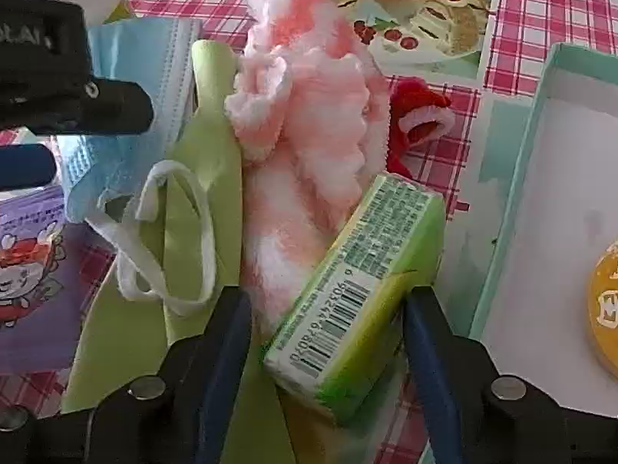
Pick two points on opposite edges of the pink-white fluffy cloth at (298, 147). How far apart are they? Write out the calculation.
Real size ≈ 4.6 cm
Edge pixels: (243, 153), (388, 138)
Size in the image = sqrt((388 - 243)^2 + (153 - 138)^2) = 146 px
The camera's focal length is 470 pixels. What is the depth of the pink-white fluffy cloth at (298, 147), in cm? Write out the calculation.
Depth = focal length * real size / size in the image = 470 * 4.6 / 146 = 14.8 cm
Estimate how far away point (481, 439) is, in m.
0.067
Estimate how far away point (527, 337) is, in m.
0.136
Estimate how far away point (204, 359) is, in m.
0.088
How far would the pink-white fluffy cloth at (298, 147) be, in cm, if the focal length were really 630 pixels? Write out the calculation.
Depth = focal length * real size / size in the image = 630 * 4.6 / 146 = 19.8 cm
